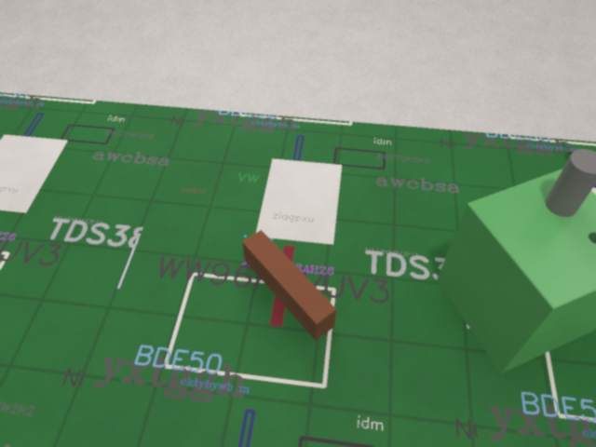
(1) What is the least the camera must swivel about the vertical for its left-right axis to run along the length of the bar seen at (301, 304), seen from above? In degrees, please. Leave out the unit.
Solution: 51
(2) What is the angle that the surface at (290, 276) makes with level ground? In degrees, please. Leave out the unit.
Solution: 0
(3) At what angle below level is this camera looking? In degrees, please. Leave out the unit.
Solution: 53
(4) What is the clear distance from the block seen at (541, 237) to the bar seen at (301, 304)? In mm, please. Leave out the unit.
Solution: 73
